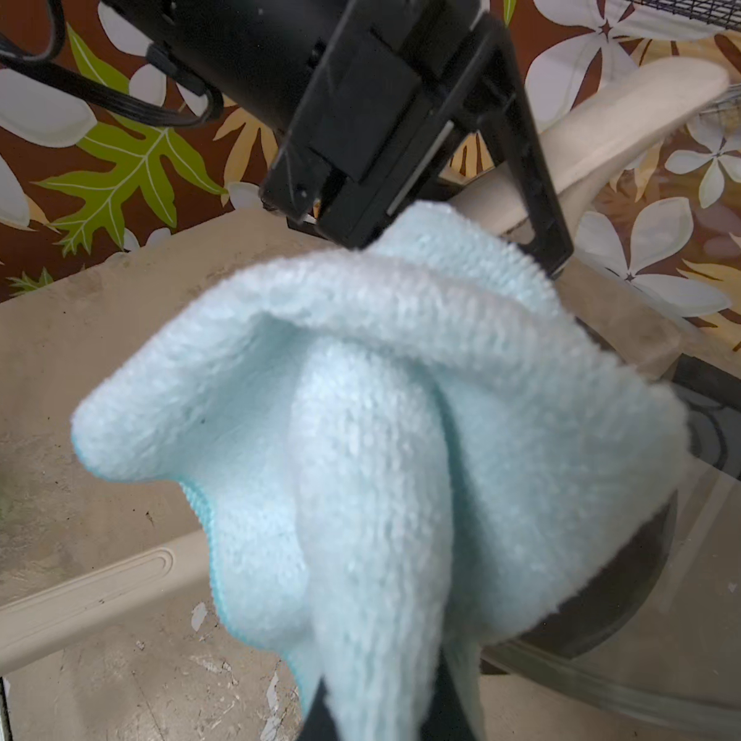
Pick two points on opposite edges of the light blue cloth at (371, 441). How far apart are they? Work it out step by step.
Actual span ≈ 8.0 cm
Edge pixels: (223, 280), (538, 623)
Span in pixels = √((538 - 223)² + (623 - 280)²) = 466 px
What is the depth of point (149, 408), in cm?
6.6
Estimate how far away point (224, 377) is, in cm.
6.5
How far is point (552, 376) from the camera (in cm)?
6.2
